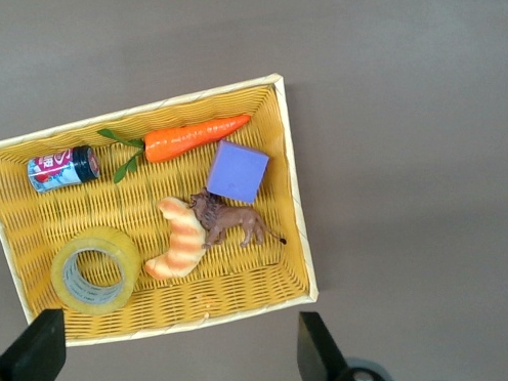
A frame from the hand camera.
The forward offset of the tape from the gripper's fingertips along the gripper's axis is 0.364 m.
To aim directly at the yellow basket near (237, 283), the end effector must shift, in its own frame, down.
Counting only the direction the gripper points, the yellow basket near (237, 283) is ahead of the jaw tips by 0.367 m.
